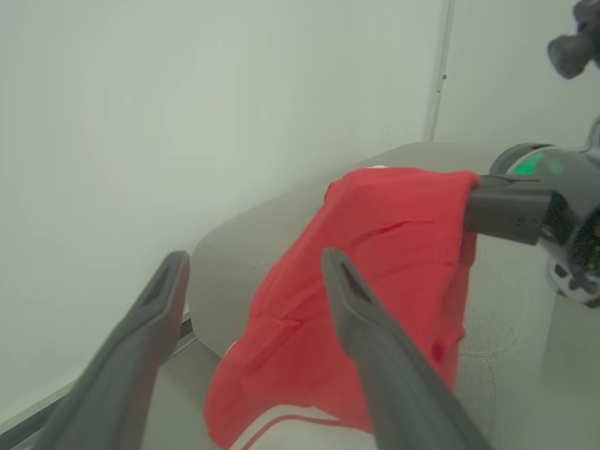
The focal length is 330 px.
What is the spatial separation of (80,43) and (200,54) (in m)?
0.23

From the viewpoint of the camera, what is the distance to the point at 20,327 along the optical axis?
20.81 inches

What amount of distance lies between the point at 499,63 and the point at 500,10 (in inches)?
7.06

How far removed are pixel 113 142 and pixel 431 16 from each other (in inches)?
59.80

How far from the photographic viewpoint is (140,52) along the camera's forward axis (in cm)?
56.5

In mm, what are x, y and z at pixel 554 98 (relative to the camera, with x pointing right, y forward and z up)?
(867, 1204, 430)

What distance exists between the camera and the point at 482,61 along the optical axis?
136.6 centimetres

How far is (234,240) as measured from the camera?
61.6cm

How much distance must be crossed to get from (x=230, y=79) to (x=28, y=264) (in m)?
0.55

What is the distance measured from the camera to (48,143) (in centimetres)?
49.2

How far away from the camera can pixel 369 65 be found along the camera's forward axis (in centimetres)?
120.6

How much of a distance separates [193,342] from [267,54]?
0.68 m

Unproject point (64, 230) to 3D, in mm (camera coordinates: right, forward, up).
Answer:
(-423, 548, -8)

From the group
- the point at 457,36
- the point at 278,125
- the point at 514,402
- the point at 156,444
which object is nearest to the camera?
the point at 514,402

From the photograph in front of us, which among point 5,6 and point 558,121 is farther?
point 558,121

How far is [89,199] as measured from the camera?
1.868 feet

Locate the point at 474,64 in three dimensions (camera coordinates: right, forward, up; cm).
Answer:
(69.3, 139.3, 64.1)

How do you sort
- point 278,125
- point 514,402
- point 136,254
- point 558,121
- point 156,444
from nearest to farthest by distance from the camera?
point 514,402 → point 156,444 → point 136,254 → point 278,125 → point 558,121

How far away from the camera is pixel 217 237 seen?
25.26 inches

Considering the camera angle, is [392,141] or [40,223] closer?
[40,223]

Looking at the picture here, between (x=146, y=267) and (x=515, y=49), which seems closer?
(x=146, y=267)

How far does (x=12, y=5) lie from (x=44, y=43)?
0.189 ft

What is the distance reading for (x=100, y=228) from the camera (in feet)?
1.98
